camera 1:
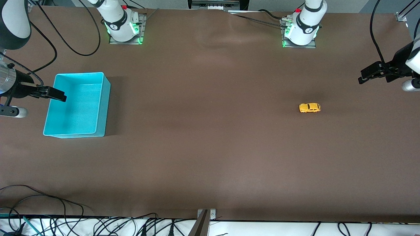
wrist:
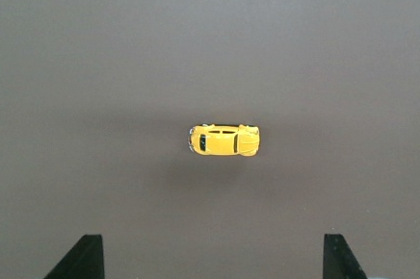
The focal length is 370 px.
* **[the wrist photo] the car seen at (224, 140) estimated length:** 10.8 cm
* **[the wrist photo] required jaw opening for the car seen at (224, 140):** 4.5 cm
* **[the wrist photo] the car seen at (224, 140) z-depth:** 56.2 cm
